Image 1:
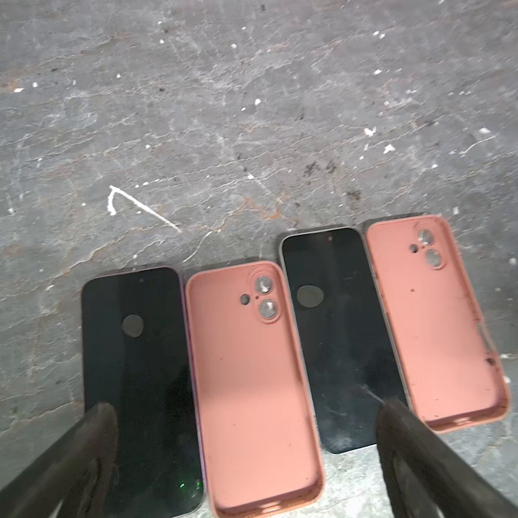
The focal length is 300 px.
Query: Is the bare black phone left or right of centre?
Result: right
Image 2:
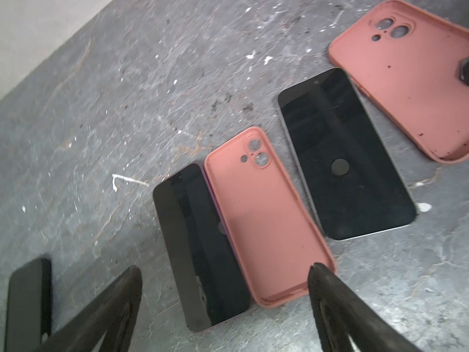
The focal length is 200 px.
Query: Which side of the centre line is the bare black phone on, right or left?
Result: left
